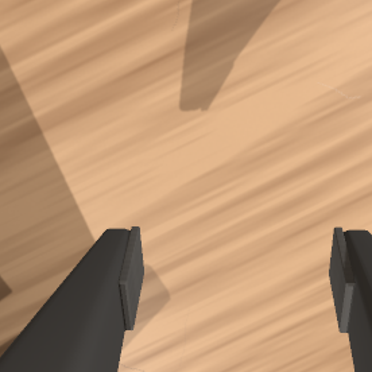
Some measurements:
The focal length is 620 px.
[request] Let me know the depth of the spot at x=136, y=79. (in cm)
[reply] ~15.0 centimetres.
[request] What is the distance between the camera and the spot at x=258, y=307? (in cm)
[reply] ~16.1 centimetres.
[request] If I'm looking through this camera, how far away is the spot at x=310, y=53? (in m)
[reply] ~0.150 metres.
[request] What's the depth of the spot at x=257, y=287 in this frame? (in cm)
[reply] ~16.0 centimetres.
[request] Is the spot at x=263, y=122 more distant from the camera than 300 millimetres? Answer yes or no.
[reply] No.
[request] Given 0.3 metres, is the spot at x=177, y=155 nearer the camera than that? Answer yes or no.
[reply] Yes.
